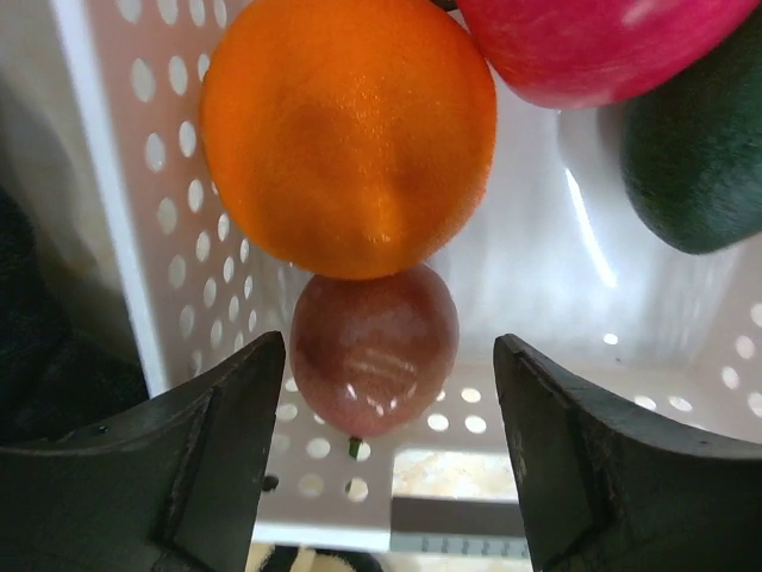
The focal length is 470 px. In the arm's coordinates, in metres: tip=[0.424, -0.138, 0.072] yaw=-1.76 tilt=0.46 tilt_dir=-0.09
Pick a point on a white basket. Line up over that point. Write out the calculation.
White basket: pixel (554, 265)
Going straight down, the gripper lands at: (390, 346)
Offset right in the picture: about 0.064 m
Offset up in the picture: about 0.009 m
Picture right, in the arm's axes = (cos(yaw), sin(yaw)) = (cos(-1.76), sin(-1.76)) = (-0.188, -0.982)
Picture up, in the arm's axes = (-sin(yaw), cos(yaw)) = (0.982, -0.188)
Move = offset right * picture right + offset up * picture up = 0.064 * (-0.188, -0.982) + 0.009 * (0.982, -0.188) = (-0.003, -0.065) m
Target = tip + move = (0.424, -0.138) + (-0.003, -0.065) = (0.421, -0.203) m
Length of the move = sqrt((-0.003)^2 + (-0.065)^2) = 0.065 m
Lined up to begin with (within 0.02 m)? 0.065 >= 0.02, so no
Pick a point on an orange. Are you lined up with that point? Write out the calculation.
Orange: pixel (348, 110)
Going straight down, the gripper lands at: (390, 346)
Offset right in the picture: about -0.006 m
Offset up in the picture: about 0.072 m
Picture right, in the arm's axes = (cos(yaw), sin(yaw)) = (cos(-1.76), sin(-1.76)) = (-0.188, -0.982)
Picture up, in the arm's axes = (-sin(yaw), cos(yaw)) = (0.982, -0.188)
Move = offset right * picture right + offset up * picture up = -0.006 * (-0.188, -0.982) + 0.072 * (0.982, -0.188) = (0.072, -0.008) m
Target = tip + move = (0.424, -0.138) + (0.072, -0.008) = (0.496, -0.146) m
Length of the move = sqrt(0.072^2 + (-0.008)^2) = 0.072 m
Lined up (within 0.02 m)? 0.072 >= 0.02, so no
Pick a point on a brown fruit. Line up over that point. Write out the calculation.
Brown fruit: pixel (374, 342)
Going straight down, the gripper lands at: (390, 346)
Offset right in the picture: about -0.004 m
Offset up in the picture: about 0.004 m
Picture right, in the arm's axes = (cos(yaw), sin(yaw)) = (cos(-1.76), sin(-1.76)) = (-0.188, -0.982)
Picture up, in the arm's axes = (-sin(yaw), cos(yaw)) = (0.982, -0.188)
Move = offset right * picture right + offset up * picture up = -0.004 * (-0.188, -0.982) + 0.004 * (0.982, -0.188) = (0.005, 0.003) m
Target = tip + move = (0.424, -0.138) + (0.005, 0.003) = (0.429, -0.135) m
Length of the move = sqrt(0.005^2 + 0.003^2) = 0.006 m
Lined up to begin with (within 0.02 m)? 0.006 < 0.02, so yes
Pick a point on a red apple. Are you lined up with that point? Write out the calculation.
Red apple: pixel (564, 53)
Going straight down, the gripper lands at: (390, 346)
Offset right in the picture: about 0.039 m
Offset up in the picture: about 0.083 m
Picture right, in the arm's axes = (cos(yaw), sin(yaw)) = (cos(-1.76), sin(-1.76)) = (-0.188, -0.982)
Picture up, in the arm's axes = (-sin(yaw), cos(yaw)) = (0.982, -0.188)
Move = offset right * picture right + offset up * picture up = 0.039 * (-0.188, -0.982) + 0.083 * (0.982, -0.188) = (0.074, -0.054) m
Target = tip + move = (0.424, -0.138) + (0.074, -0.054) = (0.498, -0.192) m
Length of the move = sqrt(0.074^2 + (-0.054)^2) = 0.092 m
Lined up (within 0.02 m)? 0.092 >= 0.02, so no
